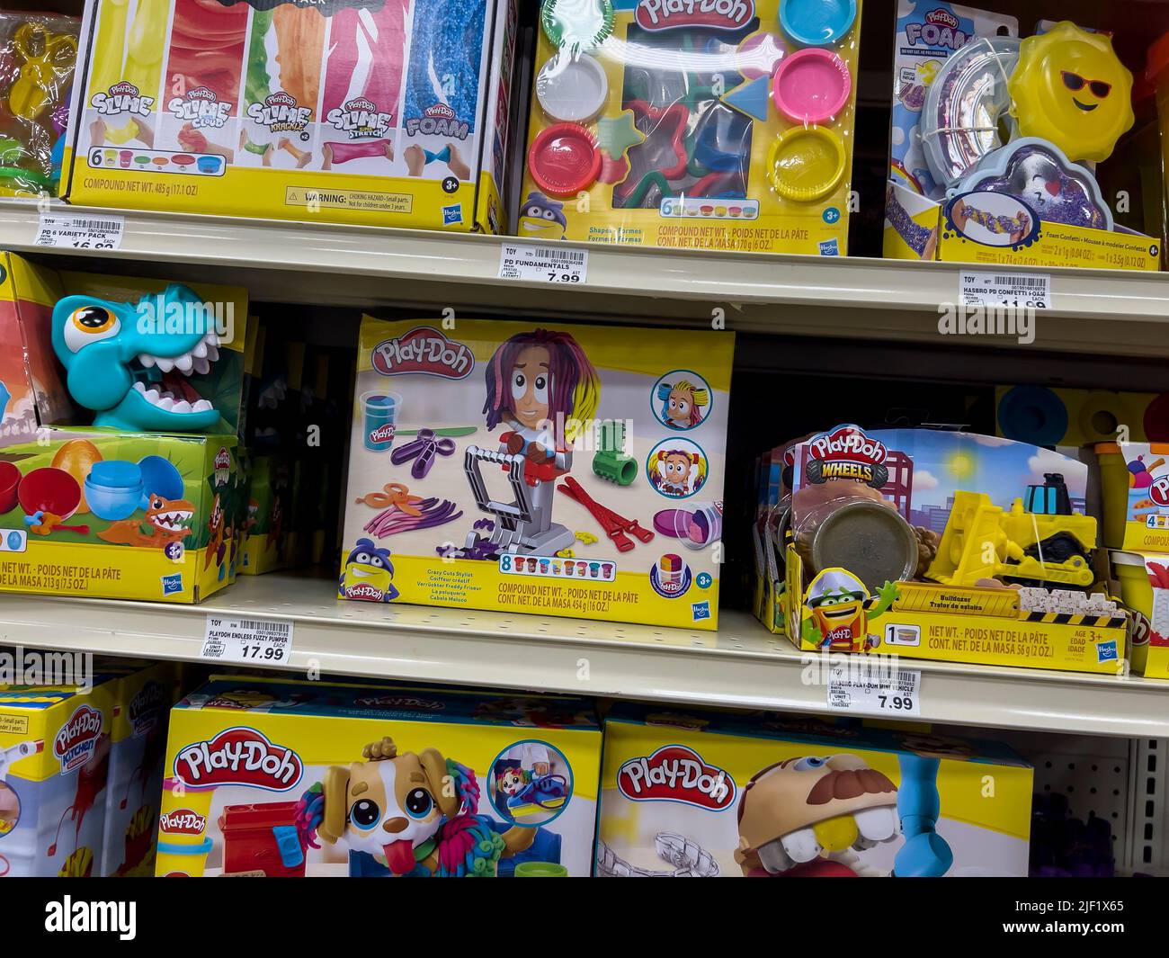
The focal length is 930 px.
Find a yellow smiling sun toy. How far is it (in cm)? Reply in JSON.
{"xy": [1072, 92], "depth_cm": 66.2}
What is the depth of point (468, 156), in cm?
62.8
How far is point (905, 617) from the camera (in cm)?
59.7
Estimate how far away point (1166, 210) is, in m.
0.70
